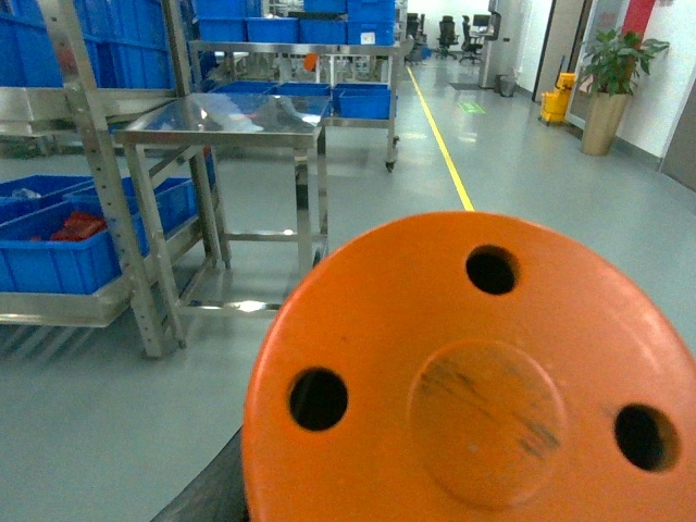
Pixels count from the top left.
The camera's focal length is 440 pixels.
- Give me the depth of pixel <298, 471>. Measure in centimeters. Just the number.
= 6.5
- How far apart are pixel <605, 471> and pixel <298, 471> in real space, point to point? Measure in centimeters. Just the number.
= 4.5
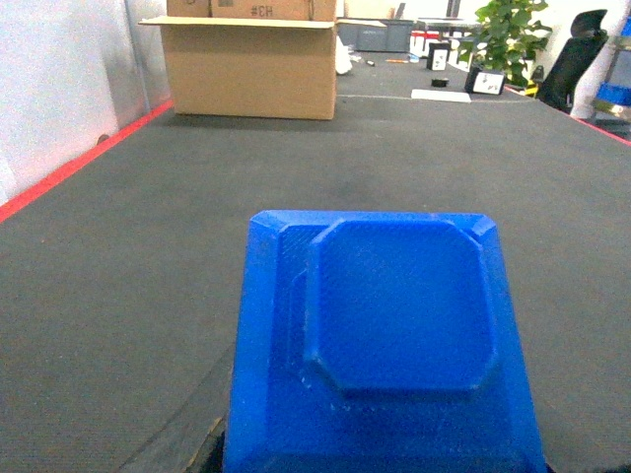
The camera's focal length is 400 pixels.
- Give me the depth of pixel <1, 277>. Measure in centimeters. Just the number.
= 48.0
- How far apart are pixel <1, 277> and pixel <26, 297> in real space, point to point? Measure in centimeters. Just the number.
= 6.3
